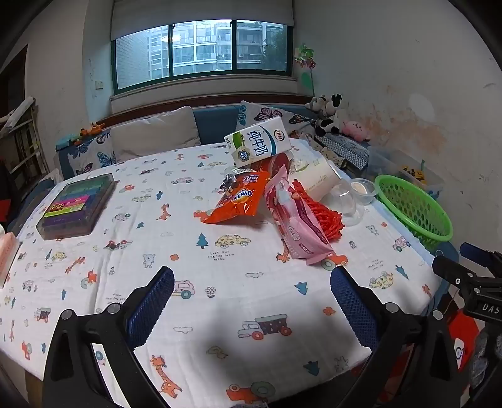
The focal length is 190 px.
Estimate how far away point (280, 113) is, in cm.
123.7
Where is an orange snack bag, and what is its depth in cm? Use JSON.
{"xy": [240, 198], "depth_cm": 27.7}
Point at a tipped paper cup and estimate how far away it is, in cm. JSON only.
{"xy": [320, 179], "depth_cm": 29.0}
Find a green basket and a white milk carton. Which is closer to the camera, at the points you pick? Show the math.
Green basket: at (414, 209), depth: about 44.6 cm
White milk carton: at (258, 144), depth: about 32.4 cm
Depths: 32.4 < 44.6
Closer: white milk carton
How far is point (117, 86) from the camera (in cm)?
138.6
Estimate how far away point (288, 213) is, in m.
0.22
